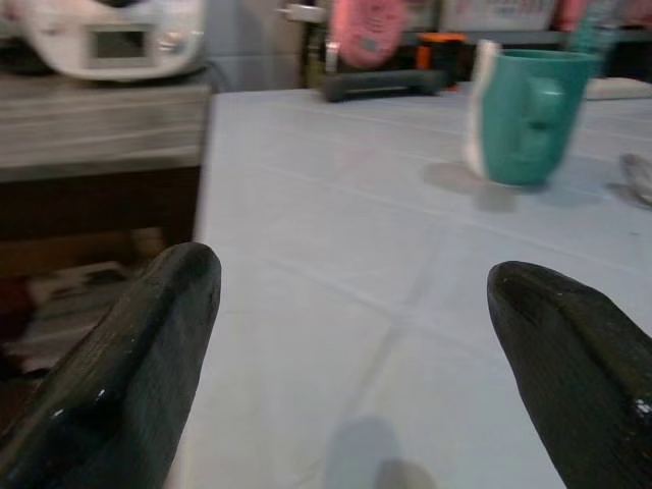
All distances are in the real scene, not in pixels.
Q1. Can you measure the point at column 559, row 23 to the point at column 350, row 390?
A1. 90.8 centimeters

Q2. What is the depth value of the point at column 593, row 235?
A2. 26.7 centimeters

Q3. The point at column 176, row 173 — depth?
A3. 42.7 centimeters

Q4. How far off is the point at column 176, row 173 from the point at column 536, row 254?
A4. 34.3 centimeters

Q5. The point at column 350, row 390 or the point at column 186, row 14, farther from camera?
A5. the point at column 186, row 14

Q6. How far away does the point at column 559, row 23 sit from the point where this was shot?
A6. 79.7 centimeters

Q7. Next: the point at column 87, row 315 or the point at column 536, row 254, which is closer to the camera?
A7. the point at column 536, row 254

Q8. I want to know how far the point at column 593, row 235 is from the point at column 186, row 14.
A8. 75.2 centimeters

